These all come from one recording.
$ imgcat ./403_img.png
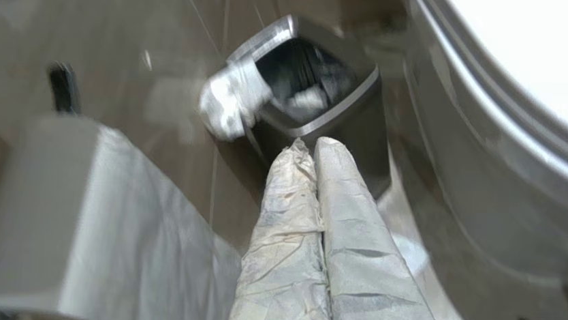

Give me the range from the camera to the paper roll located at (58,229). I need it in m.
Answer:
0.186 meters.
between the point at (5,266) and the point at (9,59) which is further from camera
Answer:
The point at (9,59).
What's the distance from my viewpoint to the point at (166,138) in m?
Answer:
0.489 meters.
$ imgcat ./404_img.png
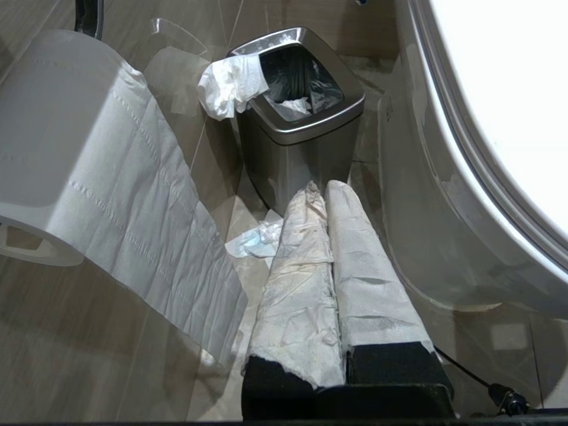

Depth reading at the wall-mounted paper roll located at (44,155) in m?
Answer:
0.156 meters.
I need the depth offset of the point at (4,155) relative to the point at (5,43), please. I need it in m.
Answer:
-0.067 meters.
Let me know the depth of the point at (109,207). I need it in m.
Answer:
0.180 meters.
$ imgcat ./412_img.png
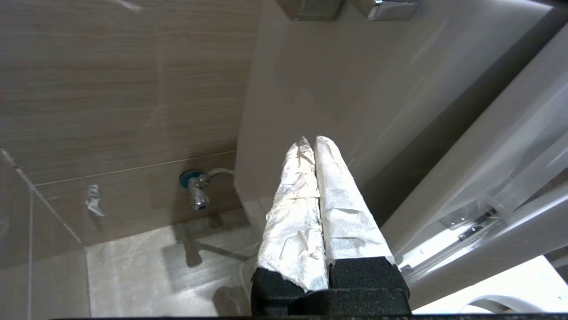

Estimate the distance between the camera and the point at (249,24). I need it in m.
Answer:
0.381 meters.
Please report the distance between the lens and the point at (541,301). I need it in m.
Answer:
0.394 meters.
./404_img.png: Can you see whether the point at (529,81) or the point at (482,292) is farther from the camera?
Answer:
The point at (482,292).
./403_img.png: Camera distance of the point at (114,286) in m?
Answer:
0.198 meters.
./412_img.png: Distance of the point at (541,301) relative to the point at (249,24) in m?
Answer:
0.545 meters.
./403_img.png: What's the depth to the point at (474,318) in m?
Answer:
0.678 meters.
